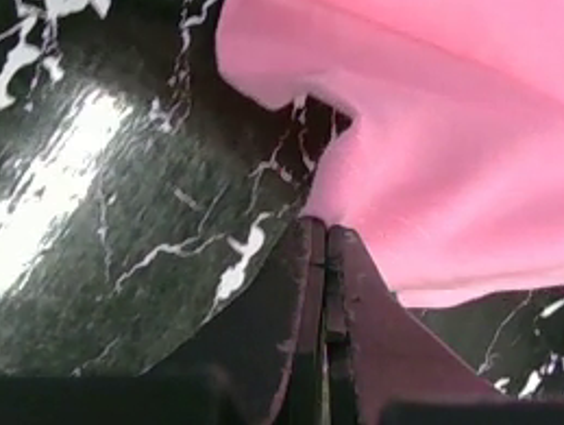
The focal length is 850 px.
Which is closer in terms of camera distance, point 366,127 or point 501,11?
point 366,127

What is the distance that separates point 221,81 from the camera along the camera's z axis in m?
0.29

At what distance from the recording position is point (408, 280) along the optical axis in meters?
0.30

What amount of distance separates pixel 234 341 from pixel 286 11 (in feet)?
0.69

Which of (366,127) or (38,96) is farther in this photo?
(366,127)

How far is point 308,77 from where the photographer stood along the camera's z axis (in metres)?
0.29

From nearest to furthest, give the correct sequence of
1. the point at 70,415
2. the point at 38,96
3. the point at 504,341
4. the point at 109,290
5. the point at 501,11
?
the point at 70,415
the point at 38,96
the point at 109,290
the point at 501,11
the point at 504,341

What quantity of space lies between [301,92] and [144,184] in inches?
2.46

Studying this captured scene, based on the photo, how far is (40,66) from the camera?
26.9 centimetres

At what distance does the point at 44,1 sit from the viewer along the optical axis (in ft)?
0.87

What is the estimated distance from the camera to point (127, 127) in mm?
285

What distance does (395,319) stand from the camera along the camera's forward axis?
0.10m

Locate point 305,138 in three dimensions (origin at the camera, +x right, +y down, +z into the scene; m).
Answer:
(0.009, -0.027, 0.309)

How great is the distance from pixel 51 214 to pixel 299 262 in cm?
17.8

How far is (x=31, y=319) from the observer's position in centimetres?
29.1

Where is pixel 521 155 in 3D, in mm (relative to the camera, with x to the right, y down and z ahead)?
(92, -22, 321)

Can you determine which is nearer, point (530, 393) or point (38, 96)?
point (38, 96)

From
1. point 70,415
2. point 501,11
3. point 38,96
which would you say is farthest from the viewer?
point 501,11

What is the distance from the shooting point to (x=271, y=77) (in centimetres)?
29.1

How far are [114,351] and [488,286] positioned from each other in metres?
0.14

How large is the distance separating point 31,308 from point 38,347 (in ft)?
0.05

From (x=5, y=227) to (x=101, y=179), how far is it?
0.03m

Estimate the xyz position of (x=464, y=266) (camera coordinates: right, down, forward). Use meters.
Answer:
(0.068, 0.020, 0.313)
